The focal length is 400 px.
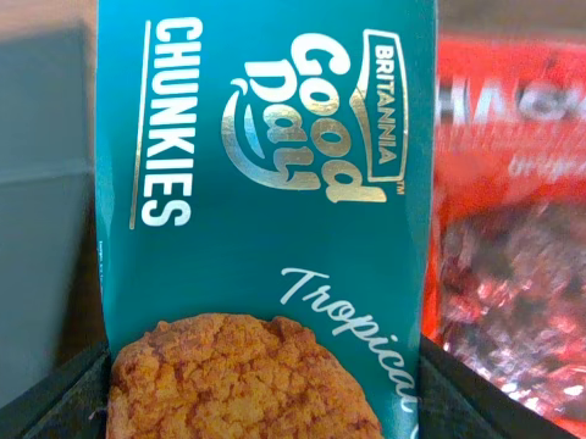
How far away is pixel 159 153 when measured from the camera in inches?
3.24

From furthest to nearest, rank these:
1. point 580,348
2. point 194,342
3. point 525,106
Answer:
point 525,106, point 580,348, point 194,342

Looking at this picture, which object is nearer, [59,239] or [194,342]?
[194,342]

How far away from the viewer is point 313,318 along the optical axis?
0.079m

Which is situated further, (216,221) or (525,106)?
(525,106)

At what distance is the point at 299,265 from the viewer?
0.263 ft

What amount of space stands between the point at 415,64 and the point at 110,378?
0.092 m

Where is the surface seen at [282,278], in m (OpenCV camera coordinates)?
(-0.002, 0.012, 0.080)

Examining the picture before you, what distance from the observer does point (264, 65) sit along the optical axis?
8.5cm

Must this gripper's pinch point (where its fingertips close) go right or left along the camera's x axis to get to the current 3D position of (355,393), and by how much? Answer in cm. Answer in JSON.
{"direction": "right", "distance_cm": 2.1}

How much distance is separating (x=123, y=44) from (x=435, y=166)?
0.124 metres

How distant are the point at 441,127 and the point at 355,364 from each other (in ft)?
0.401

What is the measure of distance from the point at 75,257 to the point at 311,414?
158 millimetres

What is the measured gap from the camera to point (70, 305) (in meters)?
0.183

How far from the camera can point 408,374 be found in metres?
0.079

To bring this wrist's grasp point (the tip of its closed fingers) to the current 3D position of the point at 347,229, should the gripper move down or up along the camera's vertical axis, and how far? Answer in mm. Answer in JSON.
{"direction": "up", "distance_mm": 32}

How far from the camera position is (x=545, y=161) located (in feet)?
0.518

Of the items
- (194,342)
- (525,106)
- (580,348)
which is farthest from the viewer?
(525,106)

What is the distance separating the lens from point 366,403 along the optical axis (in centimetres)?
7.6

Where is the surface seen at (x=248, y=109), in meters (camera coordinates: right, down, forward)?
(-0.010, -0.024, 0.084)

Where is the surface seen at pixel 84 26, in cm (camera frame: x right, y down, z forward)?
(-10.8, -10.1, 19.5)

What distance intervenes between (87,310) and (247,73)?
0.153m

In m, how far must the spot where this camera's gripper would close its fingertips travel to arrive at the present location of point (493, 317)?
0.101

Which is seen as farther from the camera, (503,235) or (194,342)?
(503,235)

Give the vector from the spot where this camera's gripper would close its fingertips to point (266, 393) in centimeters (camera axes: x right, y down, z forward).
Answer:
(0.5, -0.2, -2.1)

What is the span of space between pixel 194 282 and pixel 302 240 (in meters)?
0.023

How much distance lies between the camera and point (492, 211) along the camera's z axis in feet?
0.514
